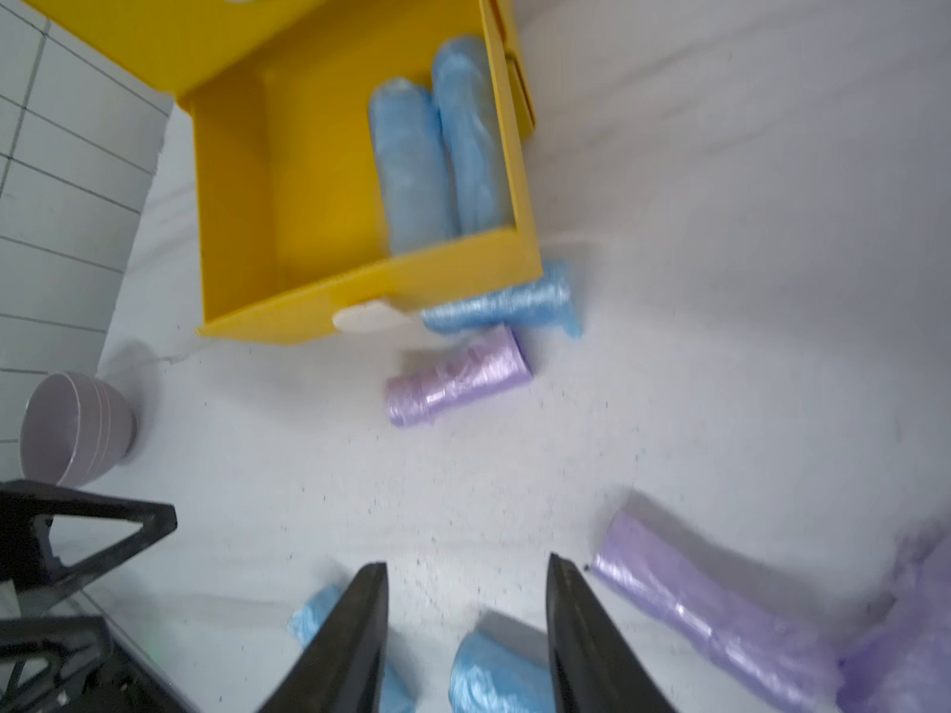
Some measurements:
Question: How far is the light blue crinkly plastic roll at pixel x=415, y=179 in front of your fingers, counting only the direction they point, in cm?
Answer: 17

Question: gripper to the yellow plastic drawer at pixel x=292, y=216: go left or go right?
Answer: left

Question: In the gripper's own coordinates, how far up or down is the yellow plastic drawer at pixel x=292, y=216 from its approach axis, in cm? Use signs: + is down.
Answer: -4

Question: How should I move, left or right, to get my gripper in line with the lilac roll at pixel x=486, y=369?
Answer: right

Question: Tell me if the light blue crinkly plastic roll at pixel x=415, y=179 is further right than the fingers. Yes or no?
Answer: No.

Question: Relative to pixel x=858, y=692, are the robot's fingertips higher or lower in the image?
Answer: Higher.

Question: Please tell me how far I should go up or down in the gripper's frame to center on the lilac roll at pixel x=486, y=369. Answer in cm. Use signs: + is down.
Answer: 4

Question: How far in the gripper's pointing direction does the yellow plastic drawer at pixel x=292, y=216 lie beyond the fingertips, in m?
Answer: 0.23

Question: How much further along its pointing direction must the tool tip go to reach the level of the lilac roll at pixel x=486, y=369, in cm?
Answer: 17

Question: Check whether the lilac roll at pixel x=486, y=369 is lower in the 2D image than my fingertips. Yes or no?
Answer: No.

